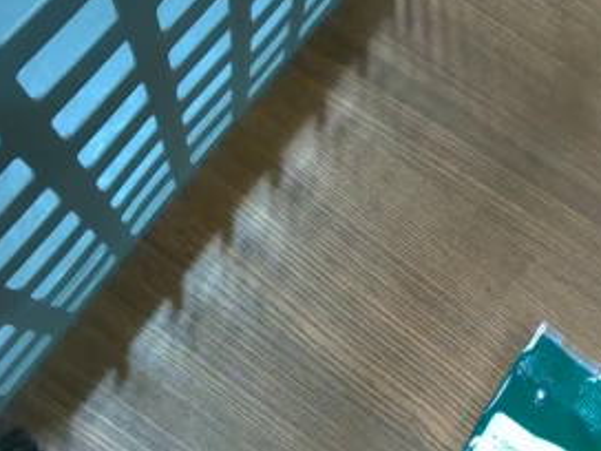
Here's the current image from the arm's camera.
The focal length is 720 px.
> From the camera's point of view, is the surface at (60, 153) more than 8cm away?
yes
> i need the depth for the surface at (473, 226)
It's 33.9cm away.
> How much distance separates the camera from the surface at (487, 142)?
35.1cm or so.
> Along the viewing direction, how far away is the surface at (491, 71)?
Roughly 36.3cm.
